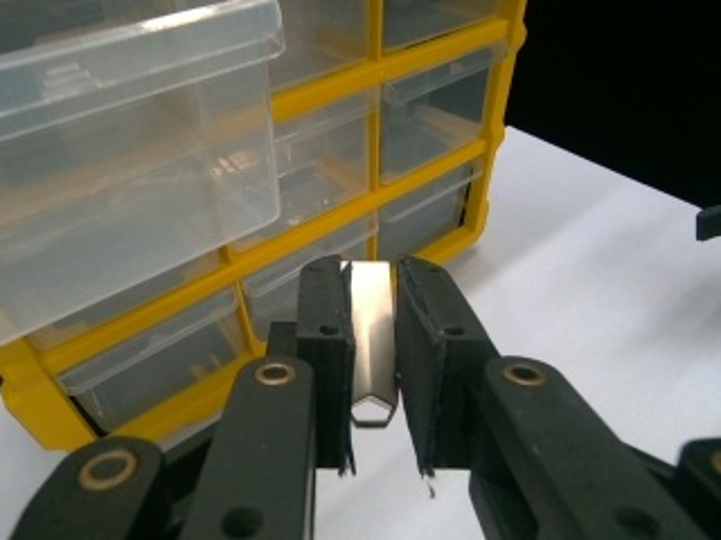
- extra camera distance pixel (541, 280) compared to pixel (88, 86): 14 inches
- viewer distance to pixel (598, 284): 18 inches
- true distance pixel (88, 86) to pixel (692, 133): 45 inches
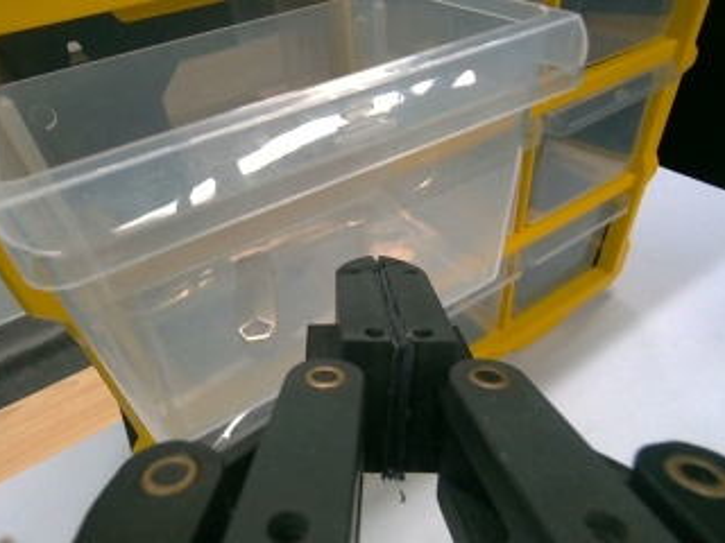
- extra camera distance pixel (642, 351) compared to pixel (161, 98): 10 inches
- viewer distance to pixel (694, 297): 17 inches
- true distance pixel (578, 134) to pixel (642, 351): 8 inches
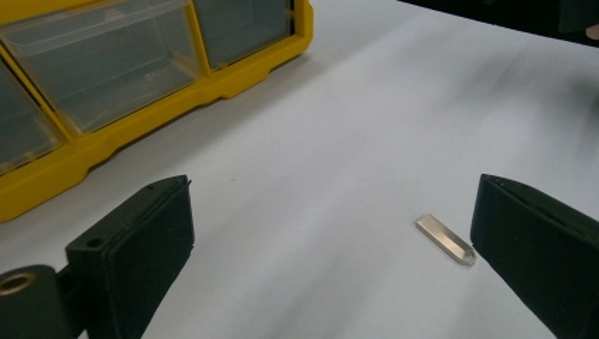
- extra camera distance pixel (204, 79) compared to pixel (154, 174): 2 inches
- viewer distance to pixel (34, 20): 7 inches
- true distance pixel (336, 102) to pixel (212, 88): 5 inches
